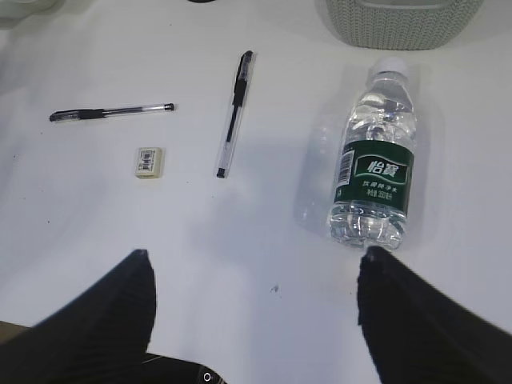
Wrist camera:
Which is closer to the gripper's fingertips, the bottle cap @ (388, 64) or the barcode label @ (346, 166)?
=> barcode label
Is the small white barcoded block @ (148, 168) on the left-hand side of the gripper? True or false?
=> true
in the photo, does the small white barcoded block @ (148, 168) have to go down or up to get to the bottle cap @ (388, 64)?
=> up
